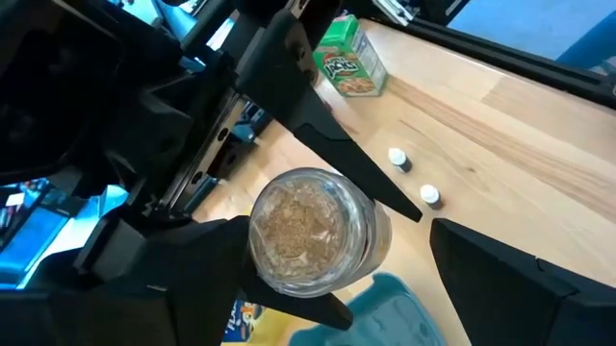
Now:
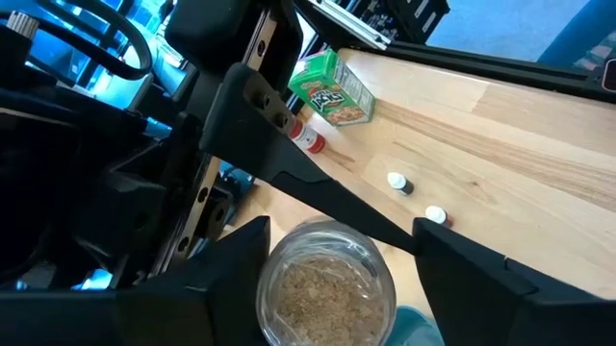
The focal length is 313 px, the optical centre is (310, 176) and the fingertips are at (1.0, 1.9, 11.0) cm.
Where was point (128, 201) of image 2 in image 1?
[159, 122]
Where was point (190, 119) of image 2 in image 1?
[226, 58]
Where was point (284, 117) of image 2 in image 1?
[312, 75]
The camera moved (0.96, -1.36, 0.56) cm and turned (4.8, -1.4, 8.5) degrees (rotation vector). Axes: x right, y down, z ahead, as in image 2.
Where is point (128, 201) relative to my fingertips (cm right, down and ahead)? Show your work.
Match in image 1: (159, 122)
Lens distortion: small
Without the rotation = (159, 122) rotated by (-4.8, 1.4, -8.5) degrees = (165, 171)
Shift in x = 165 - 128 = 37 px
Pixels from centre = 165 - 310 = -145 px
Depth = (focal length · move right - pixels from centre · move ahead) / shift = (313 · 0.96 - (-145) · 0.56) / 37 = (300.48 - (-81.2)) / 37 = 381.68 / 37 = 10.3 cm
Right of the camera = (x - centre x) · depth / focal length = (128 - 310) · 10.3 / 313 = -6.0 cm
Down from the camera = (y - centre y) · depth / focal length = (201 - 176) · 10.3 / 313 = 0.8 cm
Offset = (right, down, depth) - fingertips = (-6.0, 0.8, 10.3) - (1.0, 1.9, 11.0) = (-7.0, -1.1, -0.7) cm
If I closed now, would that point be between the fingertips? no
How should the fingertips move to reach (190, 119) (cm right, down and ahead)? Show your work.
Match in image 1: (226, 58)
Lens distortion: small
Without the rotation = (226, 58) rotated by (-4.8, 1.4, -8.5) degrees = (222, 100)
Shift in x = 222 - 190 = 32 px
Pixels from centre = 222 - 310 = -88 px
Depth = (focal length · move right - pixels from centre · move ahead) / shift = (313 · 0.96 - (-88) · 0.56) / 32 = (300.48 - (-49.28)) / 32 = 349.76 / 32 = 10.9 cm
Right of the camera = (x - centre x) · depth / focal length = (190 - 310) · 10.9 / 313 = -4.2 cm
Down from the camera = (y - centre y) · depth / focal length = (119 - 176) · 10.9 / 313 = -2.0 cm
Offset = (right, down, depth) - fingertips = (-4.2, -2.0, 10.9) - (1.0, 1.9, 11.0) = (-5.2, -3.9, -0.1) cm
If I closed now, would that point be between the fingertips? no
